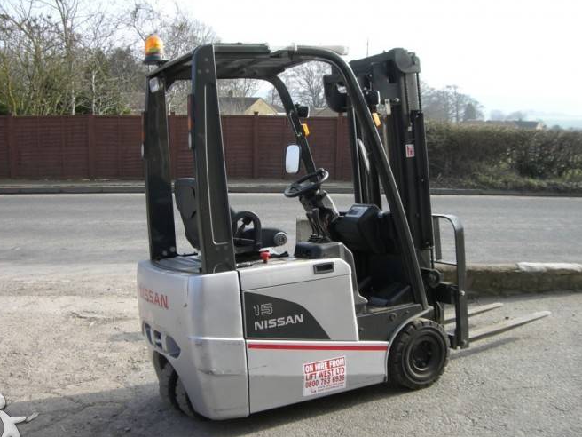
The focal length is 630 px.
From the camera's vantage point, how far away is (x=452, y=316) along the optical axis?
20.2ft

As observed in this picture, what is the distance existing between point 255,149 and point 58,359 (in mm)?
18516

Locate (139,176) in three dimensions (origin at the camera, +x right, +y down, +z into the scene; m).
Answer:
(-5.63, -1.57, 23.46)

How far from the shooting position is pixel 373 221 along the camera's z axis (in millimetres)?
4594

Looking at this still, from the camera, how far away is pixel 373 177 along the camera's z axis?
17.6 ft

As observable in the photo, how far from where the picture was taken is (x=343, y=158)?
2318 cm

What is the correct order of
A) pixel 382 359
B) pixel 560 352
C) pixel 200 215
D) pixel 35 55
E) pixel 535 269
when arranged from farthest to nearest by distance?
pixel 35 55 > pixel 535 269 > pixel 560 352 > pixel 382 359 > pixel 200 215

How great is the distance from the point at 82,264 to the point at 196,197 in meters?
6.29

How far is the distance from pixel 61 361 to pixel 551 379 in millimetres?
3862

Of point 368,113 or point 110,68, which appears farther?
point 110,68

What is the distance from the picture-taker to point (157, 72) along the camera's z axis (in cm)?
428

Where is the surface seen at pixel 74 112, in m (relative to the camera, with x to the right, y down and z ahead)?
(-9.40, -4.60, 27.33)

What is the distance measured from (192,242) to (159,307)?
1.54 ft

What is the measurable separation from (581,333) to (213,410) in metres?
3.65

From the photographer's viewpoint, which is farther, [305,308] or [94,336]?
[94,336]

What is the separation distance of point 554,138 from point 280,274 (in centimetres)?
1987

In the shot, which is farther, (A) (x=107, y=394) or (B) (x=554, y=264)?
(B) (x=554, y=264)

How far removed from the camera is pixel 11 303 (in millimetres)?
6724

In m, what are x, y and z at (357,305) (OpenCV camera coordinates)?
(0.45, 0.59, 4.24)

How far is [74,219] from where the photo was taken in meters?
13.7

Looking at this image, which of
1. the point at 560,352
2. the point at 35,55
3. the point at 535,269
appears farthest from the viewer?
the point at 35,55

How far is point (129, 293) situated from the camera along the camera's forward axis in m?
7.17

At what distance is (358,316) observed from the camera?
4.22 meters
